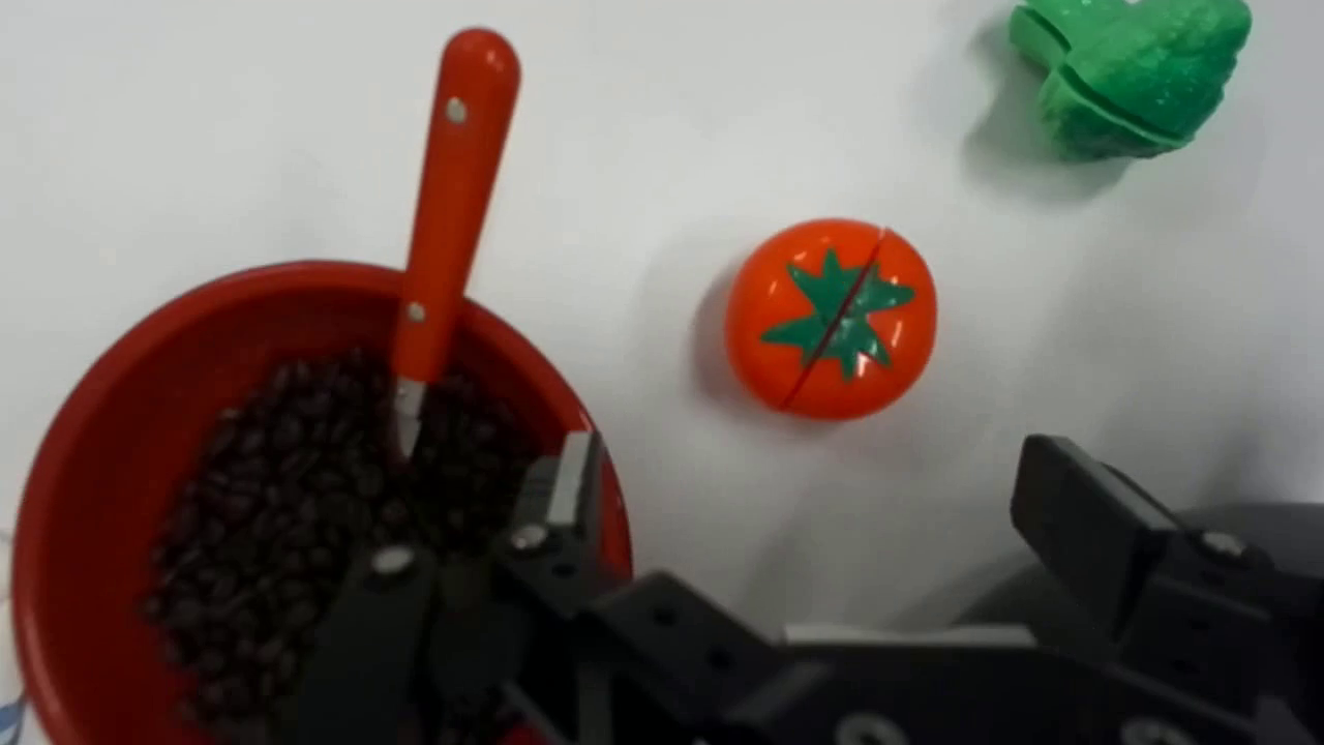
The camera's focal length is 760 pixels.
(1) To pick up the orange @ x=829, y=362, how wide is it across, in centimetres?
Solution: Around 5.7 cm across.
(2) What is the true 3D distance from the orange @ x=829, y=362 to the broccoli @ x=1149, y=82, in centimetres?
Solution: ~10.9 cm
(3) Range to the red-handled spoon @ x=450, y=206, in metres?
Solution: The red-handled spoon @ x=450, y=206 sits about 0.173 m away.
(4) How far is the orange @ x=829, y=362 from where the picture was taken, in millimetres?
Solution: 197 mm or so.
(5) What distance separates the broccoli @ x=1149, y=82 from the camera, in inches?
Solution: That's 7.7 in.
